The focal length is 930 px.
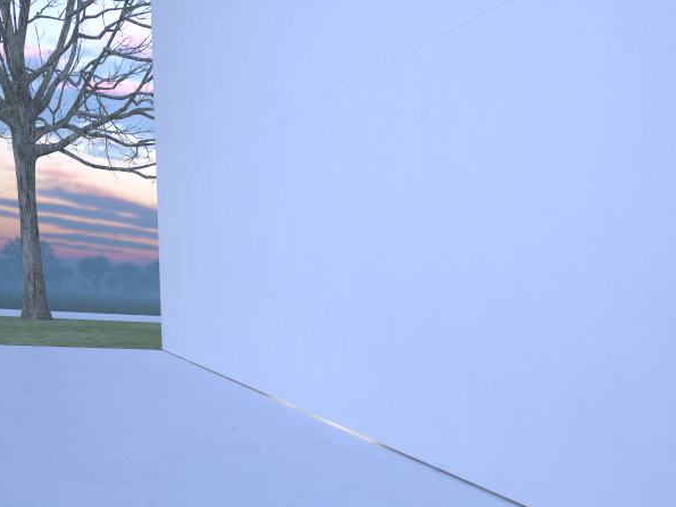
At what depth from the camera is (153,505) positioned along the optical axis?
2559mm

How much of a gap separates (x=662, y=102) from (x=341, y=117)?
226 cm

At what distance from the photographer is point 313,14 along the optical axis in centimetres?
488

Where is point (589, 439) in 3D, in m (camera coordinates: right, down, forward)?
(0.65, 0.45, 2.42)

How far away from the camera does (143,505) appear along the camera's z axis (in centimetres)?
256

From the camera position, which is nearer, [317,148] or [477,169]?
[477,169]

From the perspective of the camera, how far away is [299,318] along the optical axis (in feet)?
16.3

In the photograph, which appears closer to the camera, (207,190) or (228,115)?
(228,115)

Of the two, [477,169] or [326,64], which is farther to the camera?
[326,64]

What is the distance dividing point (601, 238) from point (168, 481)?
1451mm

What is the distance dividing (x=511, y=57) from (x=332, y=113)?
1.63 meters

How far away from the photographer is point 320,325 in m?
4.63

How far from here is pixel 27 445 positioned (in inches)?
137

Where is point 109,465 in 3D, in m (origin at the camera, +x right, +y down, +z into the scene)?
(-0.76, 0.67, 3.14)

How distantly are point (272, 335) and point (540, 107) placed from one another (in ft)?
9.53

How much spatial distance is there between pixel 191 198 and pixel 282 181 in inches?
98.7

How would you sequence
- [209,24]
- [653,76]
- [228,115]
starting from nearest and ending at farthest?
[653,76] < [228,115] < [209,24]

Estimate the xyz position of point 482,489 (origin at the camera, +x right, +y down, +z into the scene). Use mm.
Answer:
(459, 716, 2973)

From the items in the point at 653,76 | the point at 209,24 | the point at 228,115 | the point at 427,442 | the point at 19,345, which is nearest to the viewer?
the point at 653,76

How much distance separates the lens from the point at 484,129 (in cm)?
315

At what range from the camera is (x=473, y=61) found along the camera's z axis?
10.7 feet

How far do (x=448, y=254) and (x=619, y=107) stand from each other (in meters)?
0.97

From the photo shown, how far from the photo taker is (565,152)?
269 centimetres
